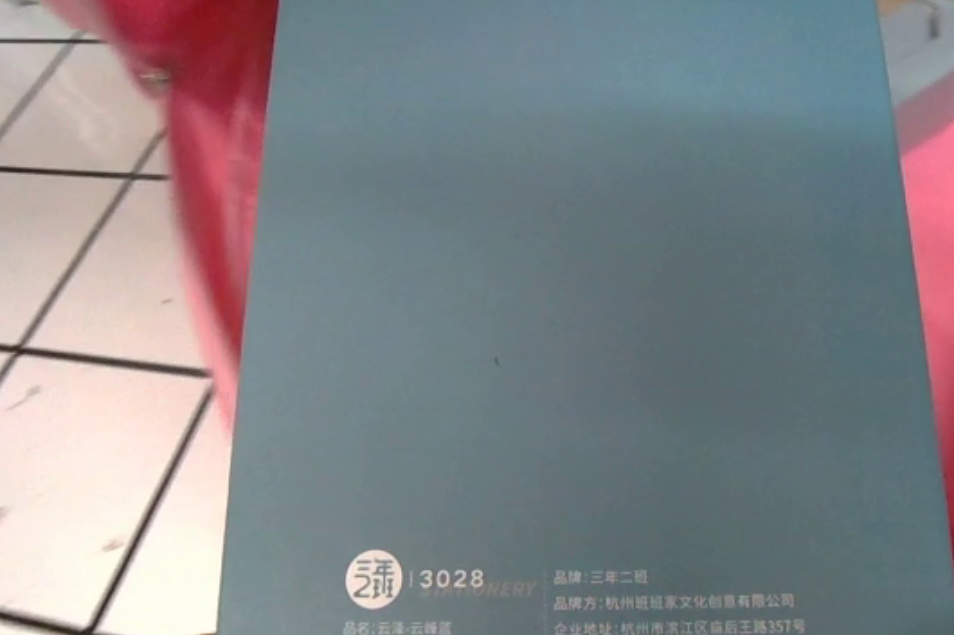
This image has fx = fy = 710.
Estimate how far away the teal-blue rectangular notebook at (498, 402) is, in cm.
8.9
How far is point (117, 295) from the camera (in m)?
0.303
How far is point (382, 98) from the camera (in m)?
0.098
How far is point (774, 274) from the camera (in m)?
0.093
